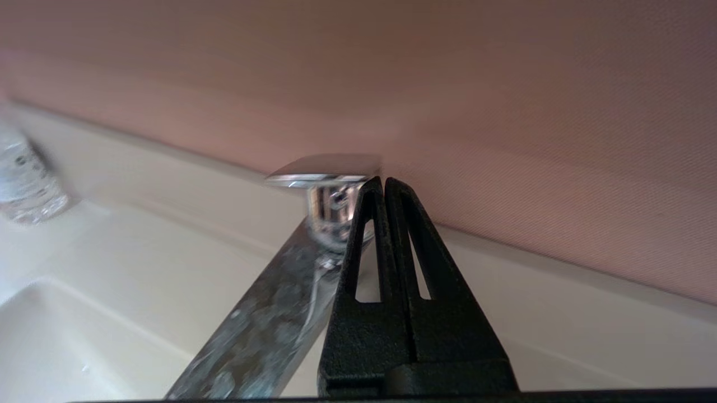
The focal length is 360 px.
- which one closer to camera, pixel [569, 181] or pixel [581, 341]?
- Pixel [569, 181].
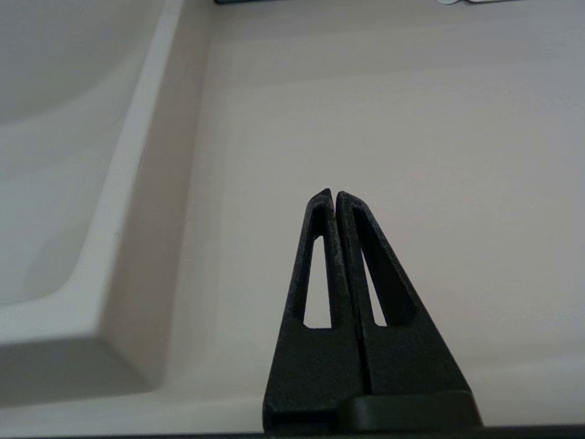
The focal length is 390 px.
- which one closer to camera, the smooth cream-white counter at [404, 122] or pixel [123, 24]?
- The smooth cream-white counter at [404, 122].
